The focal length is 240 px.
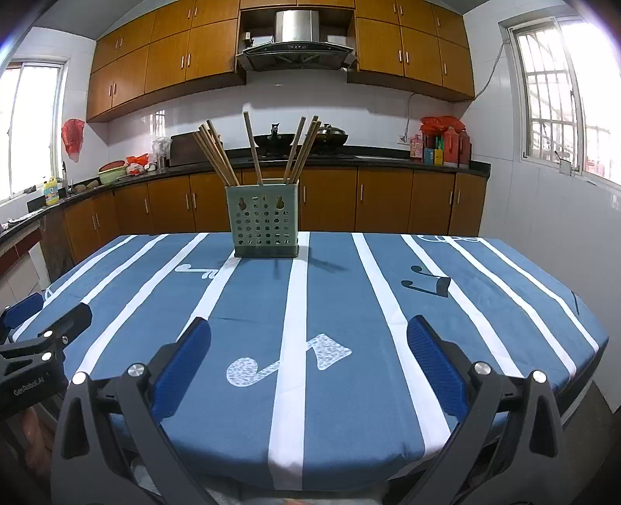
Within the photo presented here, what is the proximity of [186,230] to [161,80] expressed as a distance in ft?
4.229

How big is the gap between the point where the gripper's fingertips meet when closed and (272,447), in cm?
12.5

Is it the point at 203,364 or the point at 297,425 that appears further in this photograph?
the point at 203,364

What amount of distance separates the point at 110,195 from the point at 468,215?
290.3 centimetres

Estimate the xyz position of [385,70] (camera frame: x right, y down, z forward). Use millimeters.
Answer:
(582, -1389, 1346)

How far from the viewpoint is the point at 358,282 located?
37.9cm

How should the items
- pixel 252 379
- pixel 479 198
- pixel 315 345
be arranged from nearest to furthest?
pixel 252 379
pixel 315 345
pixel 479 198

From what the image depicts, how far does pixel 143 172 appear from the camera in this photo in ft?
5.527

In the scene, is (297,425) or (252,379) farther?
(252,379)

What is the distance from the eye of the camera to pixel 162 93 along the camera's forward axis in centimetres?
139.1

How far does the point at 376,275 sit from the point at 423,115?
217.8 cm

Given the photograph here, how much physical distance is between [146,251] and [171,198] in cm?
120.5

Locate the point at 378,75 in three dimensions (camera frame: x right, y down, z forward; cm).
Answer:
(54.4, -139.8, 144.2)

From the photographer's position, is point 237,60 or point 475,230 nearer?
point 237,60

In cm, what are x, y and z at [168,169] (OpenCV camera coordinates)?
(-114.2, -68.4, 161.1)

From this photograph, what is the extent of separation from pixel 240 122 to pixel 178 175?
0.767m

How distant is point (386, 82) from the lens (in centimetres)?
156.3

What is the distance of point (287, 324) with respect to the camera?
0.950 feet

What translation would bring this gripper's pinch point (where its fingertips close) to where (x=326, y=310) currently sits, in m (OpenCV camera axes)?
(0.023, 0.040, 0.187)

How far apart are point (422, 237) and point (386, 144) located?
1.692 m

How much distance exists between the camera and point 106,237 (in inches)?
52.51

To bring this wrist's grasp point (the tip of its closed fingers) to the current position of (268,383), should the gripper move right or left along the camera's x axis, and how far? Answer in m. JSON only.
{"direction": "left", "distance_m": 0.041}

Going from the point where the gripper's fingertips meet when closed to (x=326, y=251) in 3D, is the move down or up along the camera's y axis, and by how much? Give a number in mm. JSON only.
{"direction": "up", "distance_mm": 40}

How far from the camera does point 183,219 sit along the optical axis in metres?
1.541

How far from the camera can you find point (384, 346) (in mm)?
250

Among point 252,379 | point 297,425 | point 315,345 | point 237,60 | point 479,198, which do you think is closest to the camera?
point 297,425

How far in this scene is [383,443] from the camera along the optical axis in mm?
145
